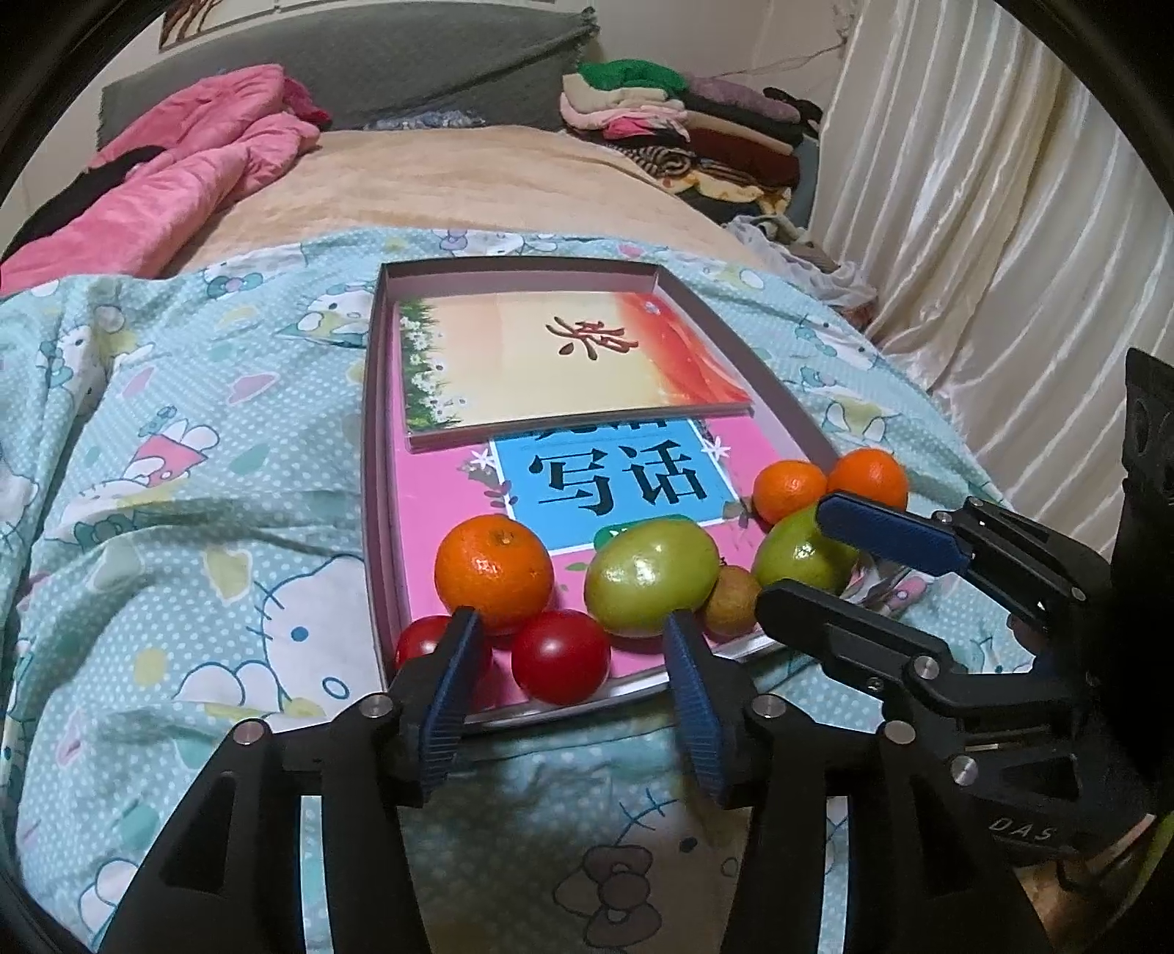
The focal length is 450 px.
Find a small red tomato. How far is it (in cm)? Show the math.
Pixel: (560, 657)
Opposite edges: (511, 657), (610, 657)
Size in pixels = 610 - 511 = 99 px
Real size ≈ 3.0 cm
Depth = focal length · real size / size in pixels = 450 · 3.0 / 99 = 13.6 cm
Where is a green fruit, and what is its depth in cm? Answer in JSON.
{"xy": [662, 564], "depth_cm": 14.8}
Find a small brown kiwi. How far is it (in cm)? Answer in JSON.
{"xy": [727, 614], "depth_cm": 15.7}
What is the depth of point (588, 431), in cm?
23.1
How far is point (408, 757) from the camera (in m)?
0.07
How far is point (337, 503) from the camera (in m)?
0.17
